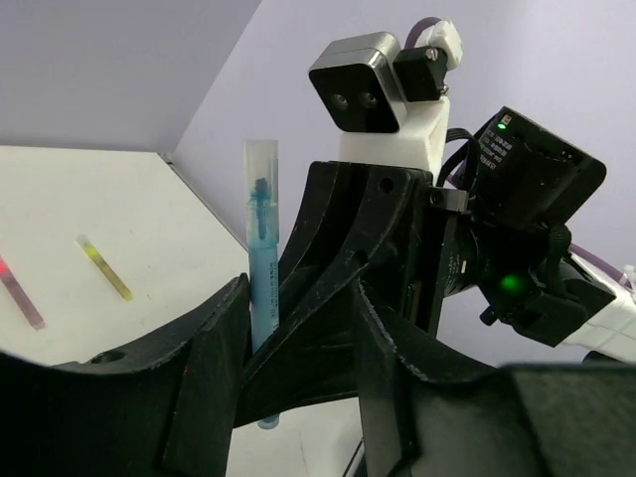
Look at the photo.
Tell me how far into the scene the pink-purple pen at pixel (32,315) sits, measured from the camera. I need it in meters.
0.43 meters
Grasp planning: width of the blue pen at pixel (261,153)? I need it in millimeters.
11 millimeters
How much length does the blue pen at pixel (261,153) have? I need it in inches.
3 inches
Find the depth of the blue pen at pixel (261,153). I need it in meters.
0.13 meters
